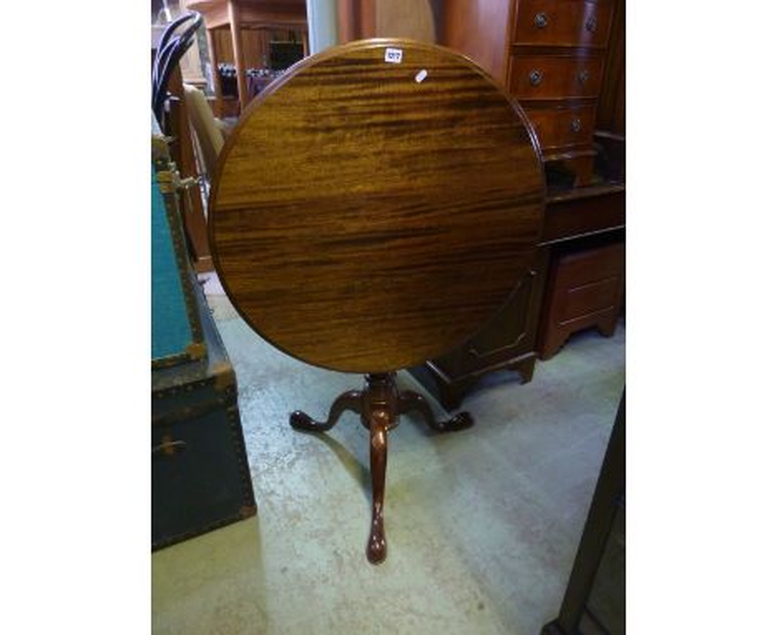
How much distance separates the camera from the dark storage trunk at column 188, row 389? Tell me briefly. Approximately 1.38 meters.
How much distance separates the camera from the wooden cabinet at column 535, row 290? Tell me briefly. Approximately 1.95 meters.
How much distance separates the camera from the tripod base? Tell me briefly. Approximately 1.57 meters.
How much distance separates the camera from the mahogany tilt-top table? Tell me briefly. Approximately 1.21 meters.
